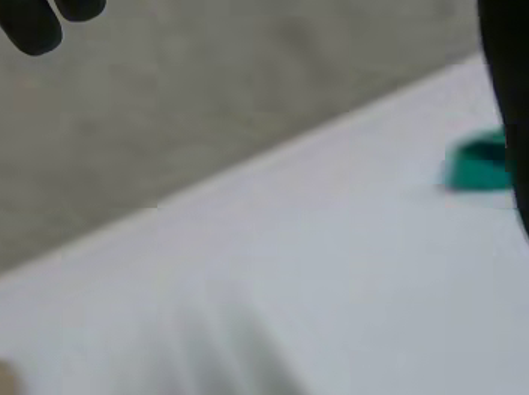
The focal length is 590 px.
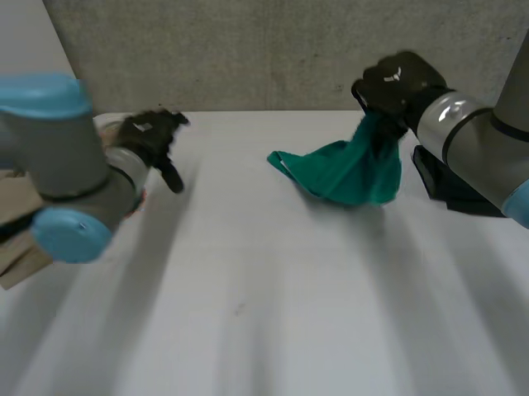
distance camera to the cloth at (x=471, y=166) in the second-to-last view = 0.43 m
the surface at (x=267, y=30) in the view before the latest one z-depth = 0.62 m
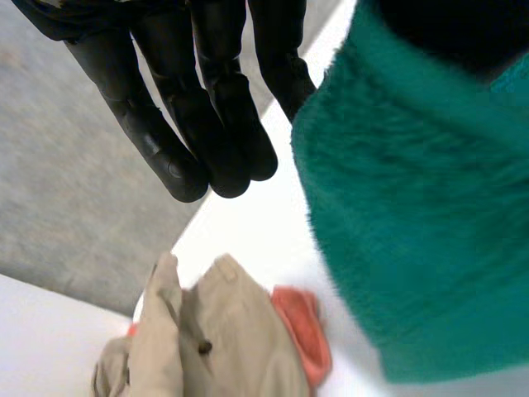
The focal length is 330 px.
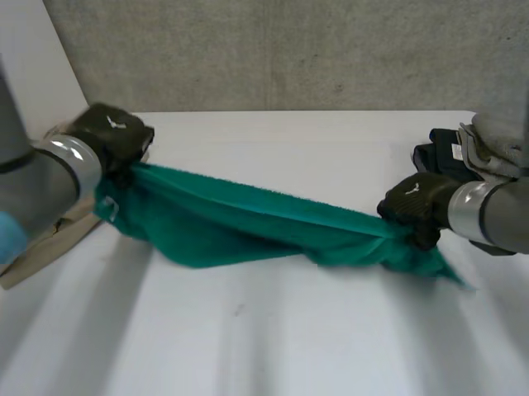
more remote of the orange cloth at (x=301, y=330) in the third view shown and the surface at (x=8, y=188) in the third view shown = the surface at (x=8, y=188) in the third view shown
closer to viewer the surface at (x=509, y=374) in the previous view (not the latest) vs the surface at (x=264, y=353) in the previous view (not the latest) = the surface at (x=509, y=374) in the previous view (not the latest)
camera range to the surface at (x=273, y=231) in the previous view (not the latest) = 0.46 m
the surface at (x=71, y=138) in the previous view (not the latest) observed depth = 0.56 m
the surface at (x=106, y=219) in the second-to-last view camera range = 0.62 m
